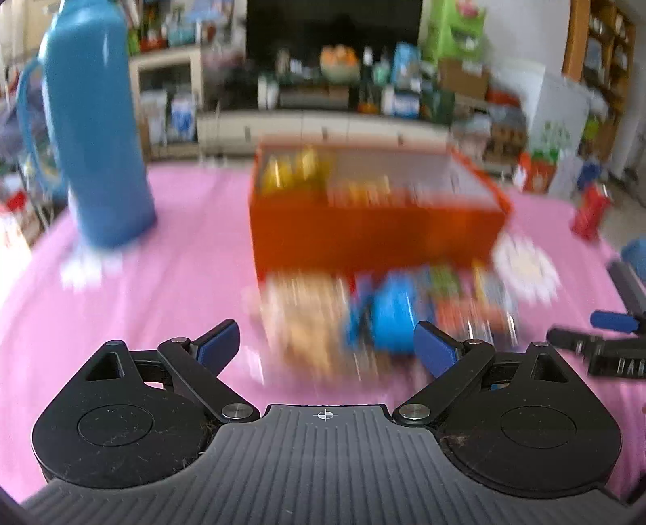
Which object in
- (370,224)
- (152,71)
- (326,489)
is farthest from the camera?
(152,71)

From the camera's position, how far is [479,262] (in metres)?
0.332

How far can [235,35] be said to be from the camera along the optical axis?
1.434m

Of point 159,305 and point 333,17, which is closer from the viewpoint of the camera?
point 159,305

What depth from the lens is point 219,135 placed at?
1427 mm

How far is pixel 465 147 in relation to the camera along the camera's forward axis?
4.953 ft

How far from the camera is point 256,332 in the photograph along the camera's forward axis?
0.265 m

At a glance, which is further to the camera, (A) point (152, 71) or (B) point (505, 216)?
(A) point (152, 71)

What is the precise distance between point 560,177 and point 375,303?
2052 mm

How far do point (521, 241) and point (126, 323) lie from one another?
0.549m

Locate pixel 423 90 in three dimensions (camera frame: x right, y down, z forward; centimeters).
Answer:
(50.4, -86.8, 138.8)

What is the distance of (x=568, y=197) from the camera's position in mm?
1638

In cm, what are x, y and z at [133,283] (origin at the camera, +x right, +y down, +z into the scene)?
(-22.6, 3.5, 29.4)

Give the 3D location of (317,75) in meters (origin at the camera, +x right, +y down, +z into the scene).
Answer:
(-0.060, -0.929, 1.385)

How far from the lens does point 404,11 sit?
1250 mm

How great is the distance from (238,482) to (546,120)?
2.108 meters

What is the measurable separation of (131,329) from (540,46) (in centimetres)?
280.7

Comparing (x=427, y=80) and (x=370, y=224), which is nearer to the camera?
(x=370, y=224)

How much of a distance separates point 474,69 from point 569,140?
0.860 meters

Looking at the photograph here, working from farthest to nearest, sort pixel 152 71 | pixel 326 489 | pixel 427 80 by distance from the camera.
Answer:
pixel 427 80 > pixel 152 71 > pixel 326 489

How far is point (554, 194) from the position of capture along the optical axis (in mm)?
1610

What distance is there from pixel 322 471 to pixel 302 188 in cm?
28.2

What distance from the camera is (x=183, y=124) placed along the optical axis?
4.575 feet
